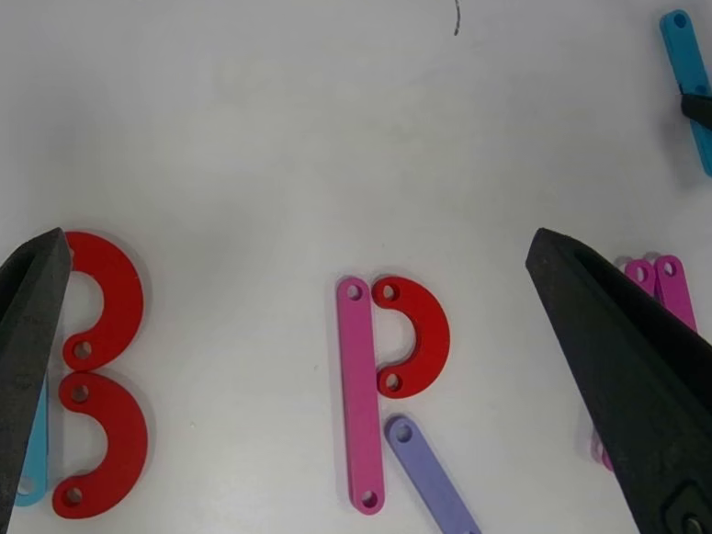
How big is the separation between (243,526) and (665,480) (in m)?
0.262

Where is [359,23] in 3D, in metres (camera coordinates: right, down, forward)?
(0.001, -0.150, 0.372)

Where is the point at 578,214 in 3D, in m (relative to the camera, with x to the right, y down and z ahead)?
(0.139, -0.033, 0.406)

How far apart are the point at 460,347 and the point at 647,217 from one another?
0.162 m

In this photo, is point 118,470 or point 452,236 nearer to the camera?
point 118,470

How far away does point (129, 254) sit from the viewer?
1.003ft

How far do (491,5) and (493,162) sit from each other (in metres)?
0.107

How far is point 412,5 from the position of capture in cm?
38.7

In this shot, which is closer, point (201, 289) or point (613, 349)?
point (613, 349)

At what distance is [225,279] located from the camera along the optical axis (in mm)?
322

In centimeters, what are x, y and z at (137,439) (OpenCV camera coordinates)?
(-11.2, 8.9, 29.0)

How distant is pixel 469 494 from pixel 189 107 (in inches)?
10.82

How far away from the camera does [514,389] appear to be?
1.226 feet

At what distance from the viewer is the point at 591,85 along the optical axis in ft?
1.392

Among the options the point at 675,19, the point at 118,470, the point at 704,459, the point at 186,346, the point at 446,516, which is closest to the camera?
the point at 704,459

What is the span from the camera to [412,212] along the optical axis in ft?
1.201

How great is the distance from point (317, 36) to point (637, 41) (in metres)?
0.230

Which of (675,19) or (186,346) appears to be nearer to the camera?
(186,346)

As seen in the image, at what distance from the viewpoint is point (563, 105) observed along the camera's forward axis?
414 millimetres

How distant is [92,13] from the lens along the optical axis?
316 mm

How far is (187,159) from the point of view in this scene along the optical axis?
32.3 centimetres

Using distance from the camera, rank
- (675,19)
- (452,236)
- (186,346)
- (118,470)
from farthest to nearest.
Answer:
(675,19) > (452,236) > (186,346) > (118,470)
